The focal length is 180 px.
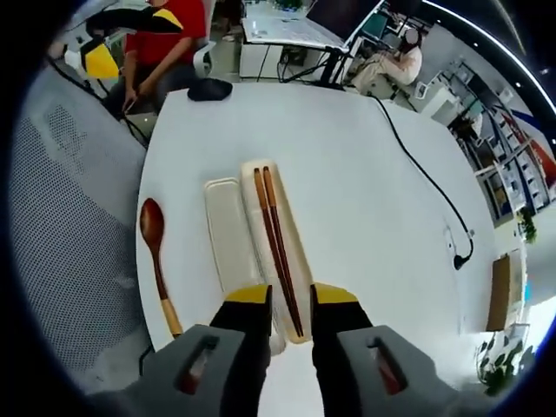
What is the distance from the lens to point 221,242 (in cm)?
21.5

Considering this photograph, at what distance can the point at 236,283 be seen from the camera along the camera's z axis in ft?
0.65

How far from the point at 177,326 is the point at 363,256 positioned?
26.9cm

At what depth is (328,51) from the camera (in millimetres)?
343

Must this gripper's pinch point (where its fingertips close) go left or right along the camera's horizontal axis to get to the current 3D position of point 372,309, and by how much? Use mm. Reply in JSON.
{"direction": "right", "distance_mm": 112}

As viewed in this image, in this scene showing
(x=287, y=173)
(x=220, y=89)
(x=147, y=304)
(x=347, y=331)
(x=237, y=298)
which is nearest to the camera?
(x=347, y=331)

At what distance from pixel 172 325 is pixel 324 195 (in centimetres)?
28.1

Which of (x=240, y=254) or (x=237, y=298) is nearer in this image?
(x=237, y=298)

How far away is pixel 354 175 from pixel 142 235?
34.5cm

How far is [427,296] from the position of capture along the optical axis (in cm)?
23.6

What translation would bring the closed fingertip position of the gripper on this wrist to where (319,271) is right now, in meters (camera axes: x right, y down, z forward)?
(0.030, 0.033, 0.097)

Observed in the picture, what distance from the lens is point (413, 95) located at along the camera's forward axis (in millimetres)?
1527

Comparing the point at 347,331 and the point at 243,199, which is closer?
the point at 347,331

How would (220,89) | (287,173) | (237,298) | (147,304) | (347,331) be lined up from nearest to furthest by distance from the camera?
(347,331) < (237,298) < (147,304) < (287,173) < (220,89)

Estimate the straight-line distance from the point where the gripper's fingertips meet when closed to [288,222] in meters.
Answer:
0.11

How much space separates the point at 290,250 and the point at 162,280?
0.17 metres

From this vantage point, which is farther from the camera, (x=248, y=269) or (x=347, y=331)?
(x=248, y=269)

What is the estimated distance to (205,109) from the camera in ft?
1.00

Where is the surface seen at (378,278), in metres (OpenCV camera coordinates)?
(0.137, 0.112, 0.235)

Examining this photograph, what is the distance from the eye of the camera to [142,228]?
185 mm

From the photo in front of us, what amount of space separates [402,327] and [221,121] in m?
0.48

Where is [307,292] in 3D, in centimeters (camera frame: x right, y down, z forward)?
(2.4, 10.5, 19.9)

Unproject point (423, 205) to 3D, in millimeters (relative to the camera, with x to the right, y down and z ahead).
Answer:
(298, 4, 322)

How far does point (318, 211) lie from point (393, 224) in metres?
0.15

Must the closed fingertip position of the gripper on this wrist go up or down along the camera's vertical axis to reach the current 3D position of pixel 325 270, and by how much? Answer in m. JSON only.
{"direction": "down", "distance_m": 0.033}

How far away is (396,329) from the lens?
203 mm

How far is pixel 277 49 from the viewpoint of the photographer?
4.694ft
